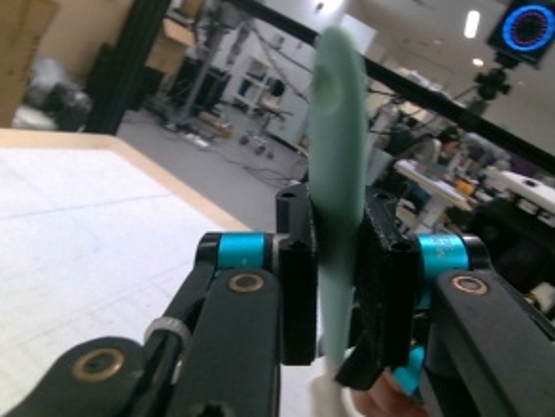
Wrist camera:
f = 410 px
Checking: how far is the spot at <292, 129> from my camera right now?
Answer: 5.35 m
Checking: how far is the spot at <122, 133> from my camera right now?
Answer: 2.74 m
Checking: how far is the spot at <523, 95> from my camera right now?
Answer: 5.66 m
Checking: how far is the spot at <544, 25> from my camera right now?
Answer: 0.82 m
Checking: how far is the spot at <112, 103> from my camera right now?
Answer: 1.36 m
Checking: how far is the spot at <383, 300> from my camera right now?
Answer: 0.08 m
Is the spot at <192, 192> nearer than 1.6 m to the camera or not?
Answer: Yes
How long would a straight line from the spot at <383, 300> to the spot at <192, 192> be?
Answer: 0.63 m
